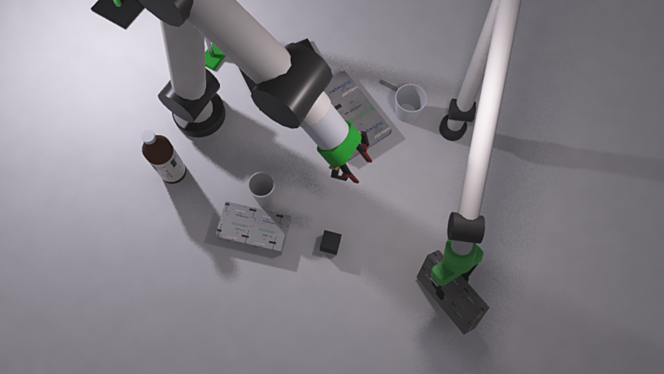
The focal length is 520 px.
Q1. Can you tell if the bottle at pixel column 163, row 157 is more than 1.8 m away from the camera? Return a boolean.
A1. False

Q2. Can you tell if the cube at pixel column 330, row 242 is more than 2 m away from the camera? Return a boolean.
A2. False

Q3. Can you tell if the box at pixel column 455, row 296 is more than 0.7 m away from the camera? Return a boolean.
A3. True

Q4. Can you tell if pixel column 107, row 1 is more than 3 m away from the camera? Return a boolean.
A4. False

Q5. Can you tell if the cup at pixel column 409, row 102 is more than 0.9 m away from the camera? Return a boolean.
A5. True

Q6. Can you tell if pixel column 651, row 320 is more than 0.8 m away from the camera? Return a boolean.
A6. True

Q7. Guess how far pixel column 187, row 131 is from the lens. Report lengths in m. Reply in plain English.
A7. Looks like 1.40 m.

